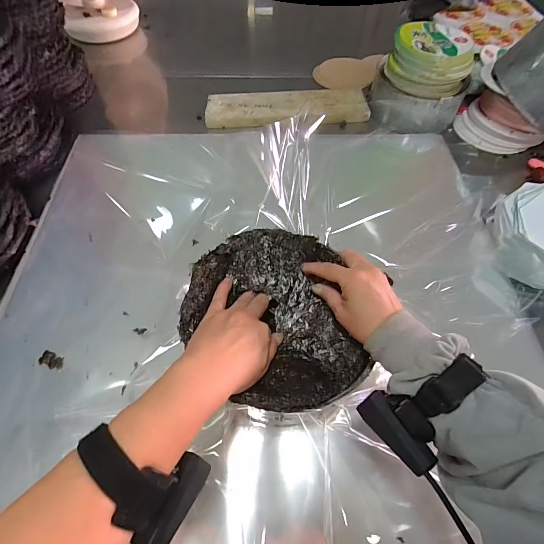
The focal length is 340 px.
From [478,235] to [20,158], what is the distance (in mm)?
773

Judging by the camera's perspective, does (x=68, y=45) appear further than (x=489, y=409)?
Yes

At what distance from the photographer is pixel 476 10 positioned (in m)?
0.936

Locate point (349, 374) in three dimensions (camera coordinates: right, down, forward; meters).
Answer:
(0.076, 0.100, 0.332)

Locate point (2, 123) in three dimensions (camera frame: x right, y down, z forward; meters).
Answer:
(-0.410, -0.225, 0.515)

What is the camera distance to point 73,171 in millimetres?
658

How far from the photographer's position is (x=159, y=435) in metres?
0.232

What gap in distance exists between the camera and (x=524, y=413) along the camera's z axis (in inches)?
9.37

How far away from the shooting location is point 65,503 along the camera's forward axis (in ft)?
0.670

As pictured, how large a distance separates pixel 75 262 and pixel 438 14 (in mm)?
1143

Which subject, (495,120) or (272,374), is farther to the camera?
(495,120)

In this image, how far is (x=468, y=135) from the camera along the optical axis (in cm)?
68.8

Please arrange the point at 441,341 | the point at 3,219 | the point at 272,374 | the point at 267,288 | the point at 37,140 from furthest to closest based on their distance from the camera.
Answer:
the point at 37,140
the point at 3,219
the point at 267,288
the point at 272,374
the point at 441,341

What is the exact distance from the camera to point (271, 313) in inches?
14.58

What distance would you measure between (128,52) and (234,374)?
1.049 m

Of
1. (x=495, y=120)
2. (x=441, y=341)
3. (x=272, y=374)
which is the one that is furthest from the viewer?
(x=495, y=120)

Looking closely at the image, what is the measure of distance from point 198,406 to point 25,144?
0.555 meters

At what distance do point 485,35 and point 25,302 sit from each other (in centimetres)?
119.3

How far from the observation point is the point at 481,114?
0.695 m

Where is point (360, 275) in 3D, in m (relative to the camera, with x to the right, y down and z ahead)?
(0.084, 0.003, 0.319)

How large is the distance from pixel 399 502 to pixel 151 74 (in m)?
1.237

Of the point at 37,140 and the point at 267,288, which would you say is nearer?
the point at 267,288

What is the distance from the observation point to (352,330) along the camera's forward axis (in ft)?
1.053
